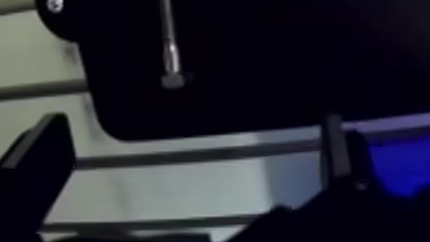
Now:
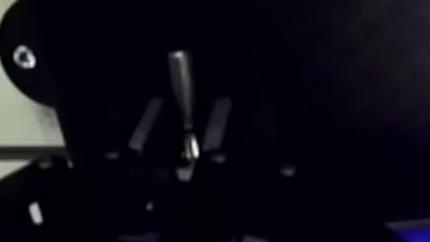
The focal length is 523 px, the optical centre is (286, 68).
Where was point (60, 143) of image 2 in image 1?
[81, 75]
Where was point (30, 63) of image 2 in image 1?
[59, 7]
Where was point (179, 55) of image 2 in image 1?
out of view
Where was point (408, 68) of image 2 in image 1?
out of view
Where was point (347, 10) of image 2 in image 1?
out of view
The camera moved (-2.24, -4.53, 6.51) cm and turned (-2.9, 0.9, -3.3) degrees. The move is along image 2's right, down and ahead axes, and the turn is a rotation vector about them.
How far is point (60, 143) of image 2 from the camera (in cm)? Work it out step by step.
In image 1: (81, 75)
Lens distortion: too large to triangulate
Depth ≈ 19.2 cm
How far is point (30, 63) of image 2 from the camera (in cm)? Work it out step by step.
In image 1: (59, 7)
Lens distortion: too large to triangulate
Depth ≈ 16.4 cm
